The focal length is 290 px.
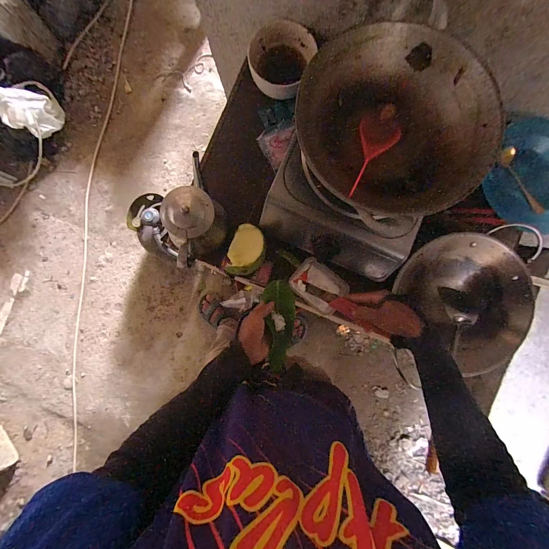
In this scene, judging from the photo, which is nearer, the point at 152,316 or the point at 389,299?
the point at 389,299

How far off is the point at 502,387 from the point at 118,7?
2338 millimetres

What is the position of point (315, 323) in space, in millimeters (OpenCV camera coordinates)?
(189, 227, 1341)

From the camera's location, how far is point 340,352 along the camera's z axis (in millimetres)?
1377

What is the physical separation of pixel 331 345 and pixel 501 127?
1.09m

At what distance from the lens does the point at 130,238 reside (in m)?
1.37

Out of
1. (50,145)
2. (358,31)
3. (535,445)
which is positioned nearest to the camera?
(358,31)

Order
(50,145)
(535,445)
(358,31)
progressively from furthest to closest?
(50,145)
(535,445)
(358,31)

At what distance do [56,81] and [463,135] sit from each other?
5.628 ft

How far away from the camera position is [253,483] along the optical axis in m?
0.23

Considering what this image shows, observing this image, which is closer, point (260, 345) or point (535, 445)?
point (260, 345)

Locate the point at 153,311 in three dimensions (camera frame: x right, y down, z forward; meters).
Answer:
(-0.575, 0.176, 1.381)

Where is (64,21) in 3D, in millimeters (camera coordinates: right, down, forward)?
(-937, -1125, 1291)

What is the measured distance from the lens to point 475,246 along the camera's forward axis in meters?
0.56

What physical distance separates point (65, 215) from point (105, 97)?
1.982 feet

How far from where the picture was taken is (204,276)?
136.3 cm

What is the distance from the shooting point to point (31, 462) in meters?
1.38

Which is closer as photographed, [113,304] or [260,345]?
[260,345]

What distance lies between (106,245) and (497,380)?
176.8 cm

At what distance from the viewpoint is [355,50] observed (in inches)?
18.33

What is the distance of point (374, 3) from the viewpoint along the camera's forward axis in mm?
478

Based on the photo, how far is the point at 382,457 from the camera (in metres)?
1.39

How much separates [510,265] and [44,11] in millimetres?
1916
